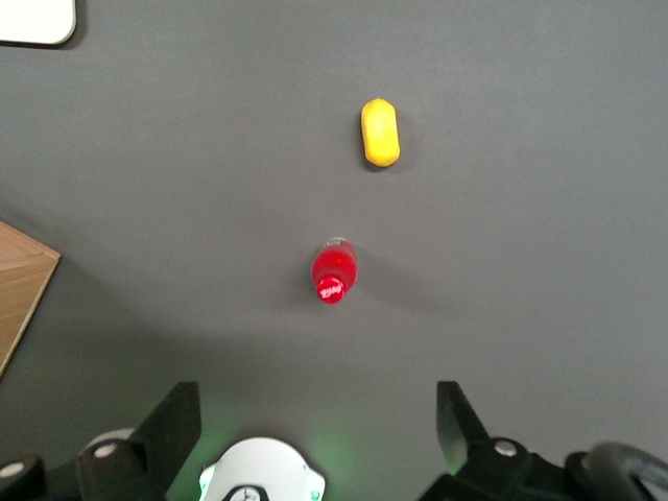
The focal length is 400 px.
What is the depth value of the bottle at column 335, row 271?
[1] 84.2 cm
[2] 39.6 cm
[3] 178.9 cm
[2]
What distance separates the bottle at column 335, row 271 from the surface at column 150, row 27?
[1] 41.0 cm
[2] 27.2 cm
[1]
Please tell me the depth of the surface at column 100, row 479 as seen from the camera.
[1] 5.0 cm
[2] 15.8 cm
[3] 8.9 cm
[4] 2.8 cm
[3]
Estimate how far from the lens the surface at column 306, row 319 is.
[1] 58.0 cm
[2] 97.3 cm
[3] 163.2 cm
[1]
Less than 100 cm between the lens and the surface at column 261, row 204?
[1] Yes
[2] No
[1]
Report the depth value at the surface at column 146, row 184.
[1] 104.7 cm
[2] 54.9 cm
[3] 199.6 cm
[2]
depth from camera for the surface at column 648, row 436
[1] 61.0 cm
[2] 26.4 cm
[3] 40.1 cm
[4] 17.3 cm
[1]
Tell me if the surface at column 150, row 27 is beyond 20 cm from the camera.
[1] No
[2] Yes
[2]
